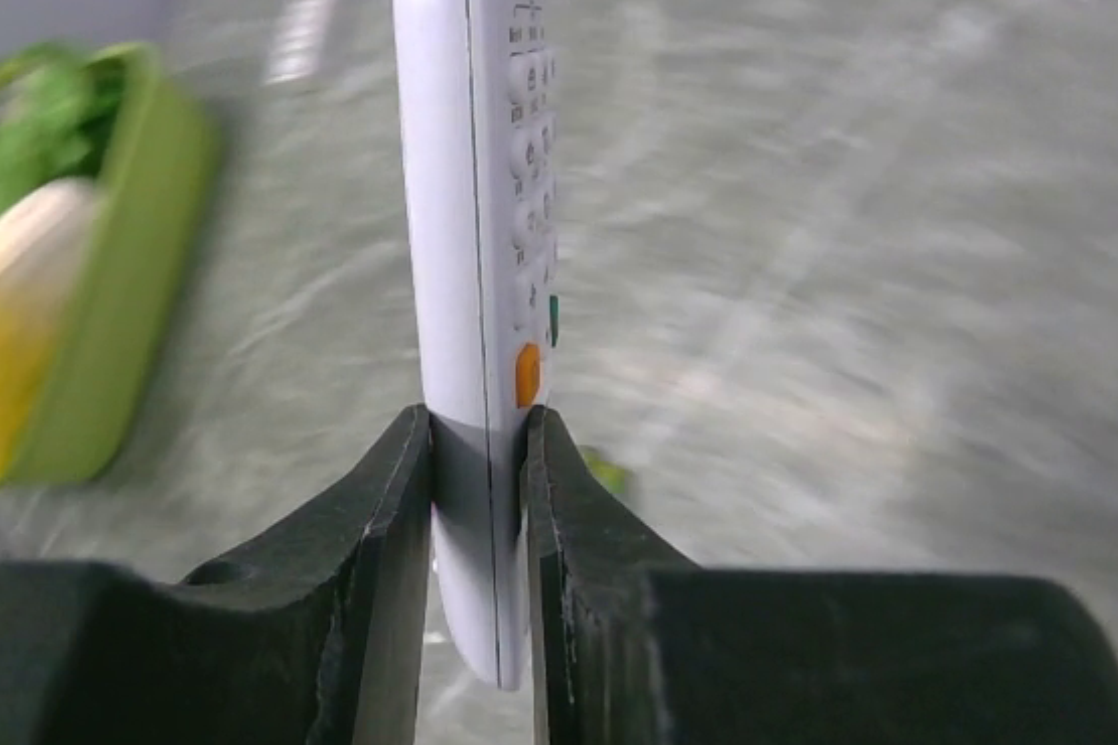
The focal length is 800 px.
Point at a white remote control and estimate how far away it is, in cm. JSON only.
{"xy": [476, 59], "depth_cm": 11.1}
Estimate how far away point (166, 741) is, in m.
0.038
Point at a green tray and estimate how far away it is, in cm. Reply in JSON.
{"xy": [162, 152], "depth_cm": 57.7}
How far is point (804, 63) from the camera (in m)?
0.331
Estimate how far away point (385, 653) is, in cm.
7.7
